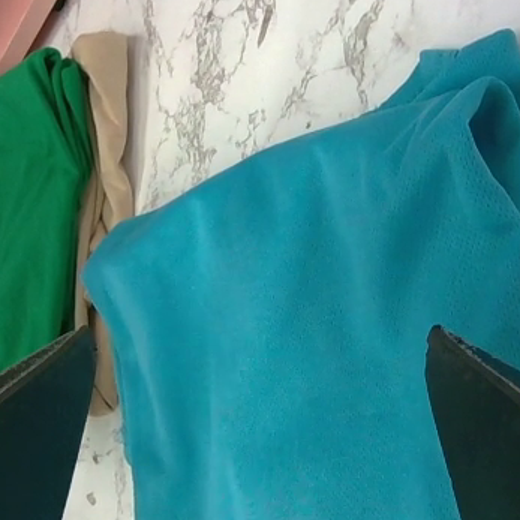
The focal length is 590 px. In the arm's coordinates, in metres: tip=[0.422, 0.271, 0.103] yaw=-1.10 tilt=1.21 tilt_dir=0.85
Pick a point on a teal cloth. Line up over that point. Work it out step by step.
Teal cloth: pixel (271, 303)
Spot straight below the gripper: (395, 351)
Offset right in the image ≈ -0.048 m
Offset up in the image ≈ 0.020 m
Image right, in the arm's axes = (cos(yaw), sin(yaw)) = (cos(-1.10), sin(-1.10)) = (0.454, -0.891)
Image up, in the arm's axes = (-sin(yaw), cos(yaw)) = (0.891, 0.454)
Move = offset right * image right + offset up * image up = -0.048 * (0.454, -0.891) + 0.020 * (0.891, 0.454) = (-0.004, 0.052) m
Target = tip + move = (0.422, 0.271) + (-0.004, 0.052) = (0.418, 0.323) m
Distance to move = sqrt((-0.004)^2 + 0.052^2) = 0.052 m
Lined up before moving (within 0.02 m)? 0.052 >= 0.02, so no
